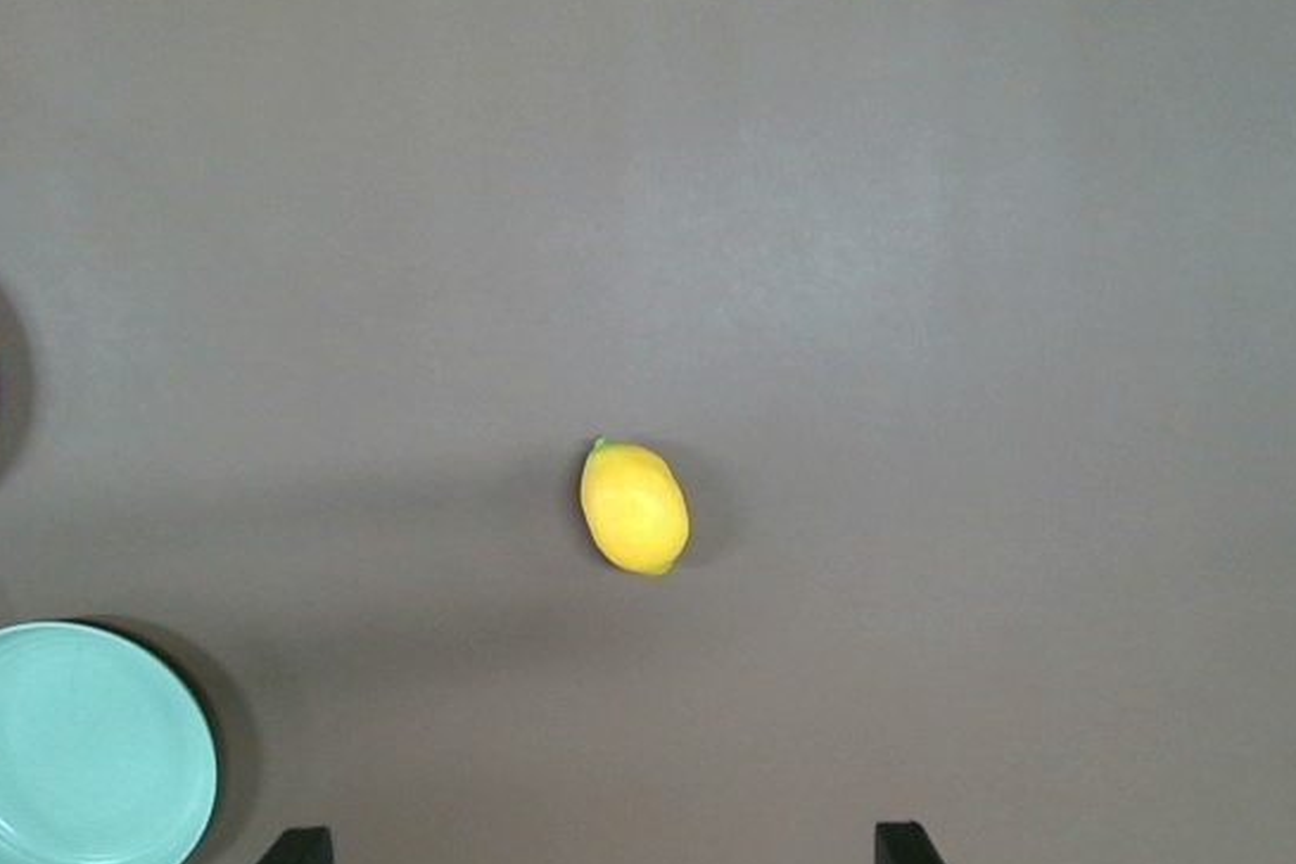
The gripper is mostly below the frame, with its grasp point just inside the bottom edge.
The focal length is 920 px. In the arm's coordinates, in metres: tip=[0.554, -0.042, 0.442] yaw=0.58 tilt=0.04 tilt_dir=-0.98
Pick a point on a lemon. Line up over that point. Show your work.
Lemon: at (632, 497)
Going straight down, the gripper lands at: (643, 502)
Offset right in the image: about -0.007 m
Offset up in the image: about 0.004 m
Image right, in the arm's axes = (cos(yaw), sin(yaw)) = (cos(0.58), sin(0.58)) = (0.836, 0.548)
Image up, in the arm's axes = (-sin(yaw), cos(yaw)) = (-0.548, 0.836)
Move = offset right * image right + offset up * image up = -0.007 * (0.836, 0.548) + 0.004 * (-0.548, 0.836) = (-0.008, 0.000) m
New position = tip + move = (0.554, -0.042) + (-0.008, 0.000) = (0.546, -0.042) m
Length of the move = sqrt((-0.008)^2 + 0.000^2) = 0.008 m
Already lined up (within 0.02 m)? 0.008 < 0.02, so yes
